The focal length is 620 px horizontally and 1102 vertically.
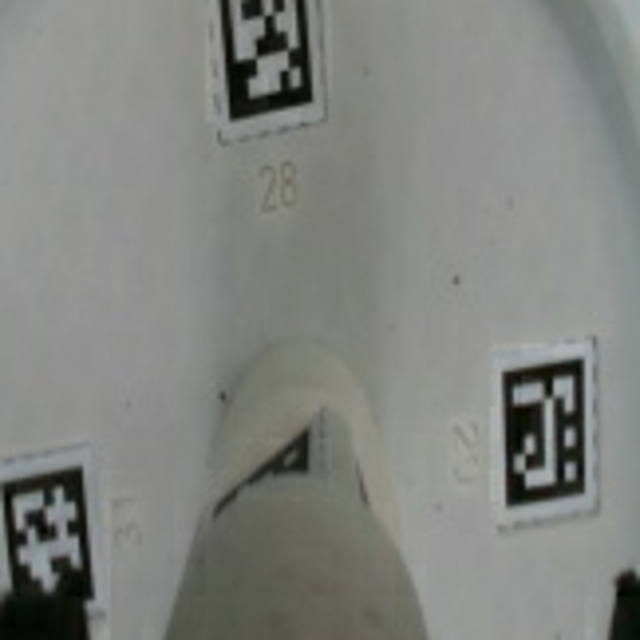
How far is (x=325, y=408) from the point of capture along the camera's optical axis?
134mm

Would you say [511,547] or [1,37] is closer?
[1,37]

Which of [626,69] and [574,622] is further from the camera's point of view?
[574,622]

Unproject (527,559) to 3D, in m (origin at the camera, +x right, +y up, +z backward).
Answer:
(0.053, -0.035, -0.163)

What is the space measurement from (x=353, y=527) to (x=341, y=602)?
0.014 metres

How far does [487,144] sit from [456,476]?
4.7 centimetres

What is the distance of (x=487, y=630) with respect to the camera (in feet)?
0.539

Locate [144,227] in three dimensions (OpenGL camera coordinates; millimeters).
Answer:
(-42, 13, -148)

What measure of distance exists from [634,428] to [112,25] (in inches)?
5.48

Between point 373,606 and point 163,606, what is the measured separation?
97mm

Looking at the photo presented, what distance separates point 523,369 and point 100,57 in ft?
0.363

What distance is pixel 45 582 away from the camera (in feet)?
0.513

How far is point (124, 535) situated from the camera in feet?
0.512

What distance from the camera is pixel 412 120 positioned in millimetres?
149

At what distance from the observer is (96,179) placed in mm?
147

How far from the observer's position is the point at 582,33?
0.146m

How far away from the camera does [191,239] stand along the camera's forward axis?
0.149 m

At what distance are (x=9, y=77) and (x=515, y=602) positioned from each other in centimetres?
14.4

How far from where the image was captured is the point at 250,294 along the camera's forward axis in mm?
152

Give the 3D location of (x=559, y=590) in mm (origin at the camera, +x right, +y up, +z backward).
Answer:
(62, -39, -164)
